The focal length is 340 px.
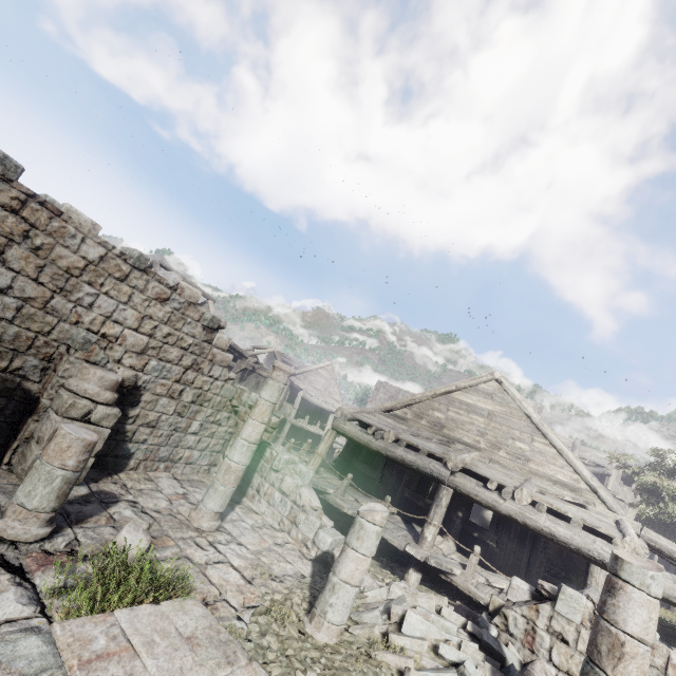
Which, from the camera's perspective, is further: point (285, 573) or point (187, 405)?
point (187, 405)

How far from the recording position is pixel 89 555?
4.80 metres

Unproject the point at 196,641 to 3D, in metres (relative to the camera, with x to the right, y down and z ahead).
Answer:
(-1.63, 3.51, 3.91)

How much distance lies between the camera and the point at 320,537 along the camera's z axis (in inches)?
342

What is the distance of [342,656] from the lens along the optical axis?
5125mm

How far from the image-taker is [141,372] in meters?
8.05

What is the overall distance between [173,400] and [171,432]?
0.93 metres

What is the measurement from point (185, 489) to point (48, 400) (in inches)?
157

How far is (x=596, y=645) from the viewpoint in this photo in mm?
4031

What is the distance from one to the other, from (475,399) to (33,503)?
12516mm

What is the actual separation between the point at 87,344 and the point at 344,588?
662cm

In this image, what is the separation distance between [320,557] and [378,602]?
6.68 feet

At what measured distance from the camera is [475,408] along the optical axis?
41.8ft

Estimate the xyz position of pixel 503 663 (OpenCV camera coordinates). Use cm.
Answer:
(282, 556, 577)

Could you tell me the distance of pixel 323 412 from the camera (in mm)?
32438

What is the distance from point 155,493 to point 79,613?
421 cm

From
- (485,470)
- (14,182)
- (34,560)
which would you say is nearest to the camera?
(34,560)

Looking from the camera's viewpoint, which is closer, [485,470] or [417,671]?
[417,671]

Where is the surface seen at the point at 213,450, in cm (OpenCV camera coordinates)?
(-384, 348, 1047)

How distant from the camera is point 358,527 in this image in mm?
5852

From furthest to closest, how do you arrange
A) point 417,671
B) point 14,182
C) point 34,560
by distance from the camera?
point 14,182, point 417,671, point 34,560

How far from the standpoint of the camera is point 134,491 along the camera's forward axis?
25.0 feet

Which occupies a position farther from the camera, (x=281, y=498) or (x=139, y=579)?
(x=281, y=498)
